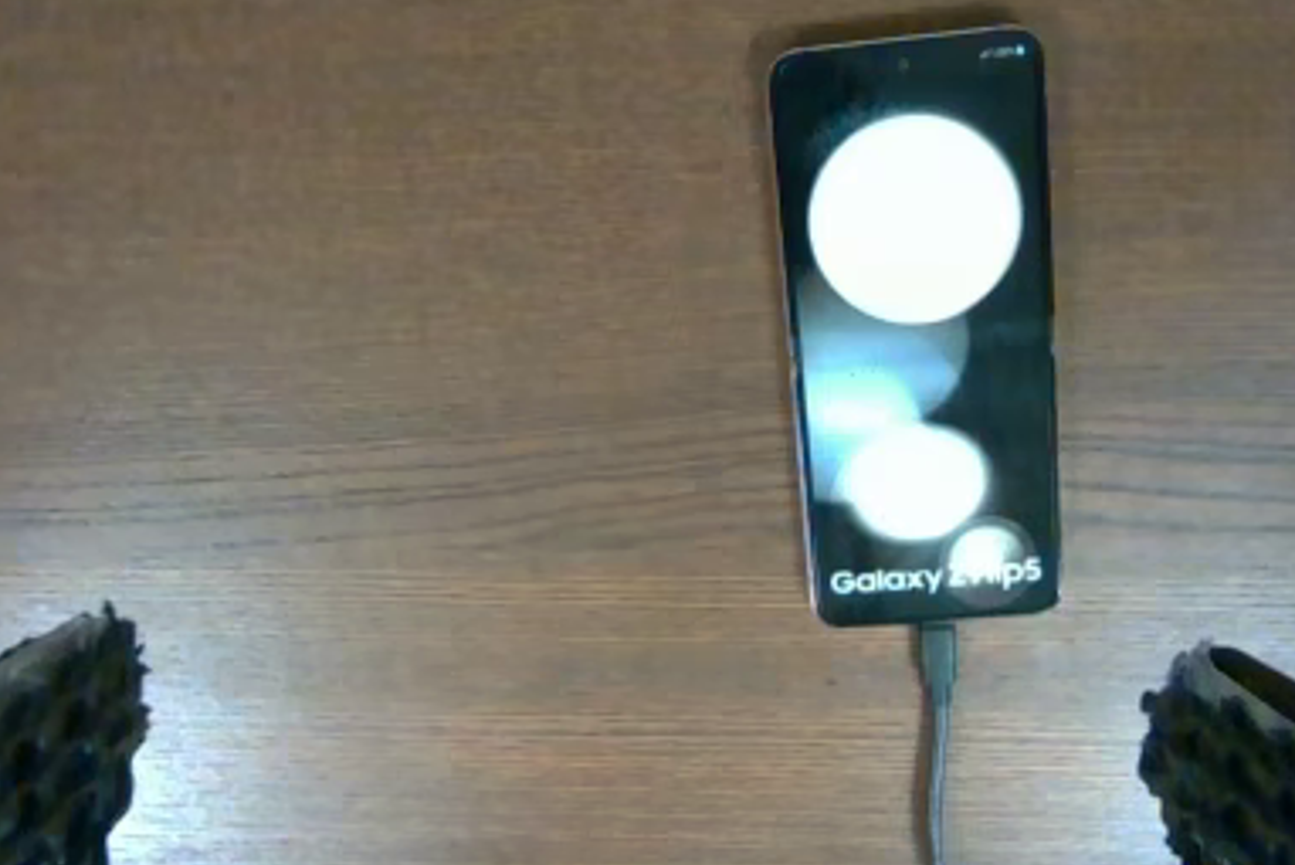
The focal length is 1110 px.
The real width of the phone is roughly 2.8 inches.
From one end to the other, the phone is roughly 6.4 inches.
The z-distance from the camera to the phone is 11.5 inches.
